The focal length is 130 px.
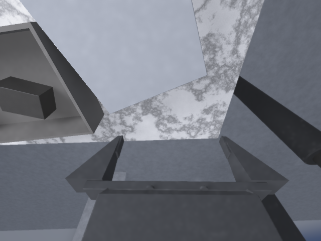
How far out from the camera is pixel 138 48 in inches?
6.46

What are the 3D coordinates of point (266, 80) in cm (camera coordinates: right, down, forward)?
(96.3, -36.8, 121.5)

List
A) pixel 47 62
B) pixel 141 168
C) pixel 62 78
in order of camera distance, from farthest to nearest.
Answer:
1. pixel 141 168
2. pixel 47 62
3. pixel 62 78

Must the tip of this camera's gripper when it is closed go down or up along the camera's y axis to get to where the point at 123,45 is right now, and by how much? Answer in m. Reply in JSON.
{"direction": "up", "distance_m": 0.109}

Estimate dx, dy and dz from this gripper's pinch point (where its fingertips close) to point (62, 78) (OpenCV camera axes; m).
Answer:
(-0.146, -0.075, 0.051)

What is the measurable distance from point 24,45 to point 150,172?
2090 millimetres

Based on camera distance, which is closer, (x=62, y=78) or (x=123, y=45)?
(x=123, y=45)

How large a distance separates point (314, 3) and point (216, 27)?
1.346m

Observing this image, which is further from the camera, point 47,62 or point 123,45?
point 47,62

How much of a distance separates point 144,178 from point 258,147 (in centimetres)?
172.3

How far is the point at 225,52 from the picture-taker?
0.225m

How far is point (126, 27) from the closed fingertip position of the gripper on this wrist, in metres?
0.133

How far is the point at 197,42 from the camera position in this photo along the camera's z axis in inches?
6.34

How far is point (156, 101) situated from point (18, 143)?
0.376m

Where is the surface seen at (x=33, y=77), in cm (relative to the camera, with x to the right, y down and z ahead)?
(-22.9, -7.7, 24.0)

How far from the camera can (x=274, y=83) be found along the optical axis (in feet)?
4.049

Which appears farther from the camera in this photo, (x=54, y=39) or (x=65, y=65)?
(x=65, y=65)

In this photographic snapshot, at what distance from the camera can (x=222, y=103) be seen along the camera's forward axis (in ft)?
0.933

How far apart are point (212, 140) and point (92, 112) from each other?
1.648 metres

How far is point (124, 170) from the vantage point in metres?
2.031

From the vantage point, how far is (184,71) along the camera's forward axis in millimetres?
182

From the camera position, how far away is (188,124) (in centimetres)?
31.8

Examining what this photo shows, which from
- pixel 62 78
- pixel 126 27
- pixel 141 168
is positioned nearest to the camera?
pixel 126 27

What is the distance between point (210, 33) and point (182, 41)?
0.266 feet

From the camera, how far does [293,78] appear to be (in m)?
1.215

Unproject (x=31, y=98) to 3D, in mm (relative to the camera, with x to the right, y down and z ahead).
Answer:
(-216, -37, 223)
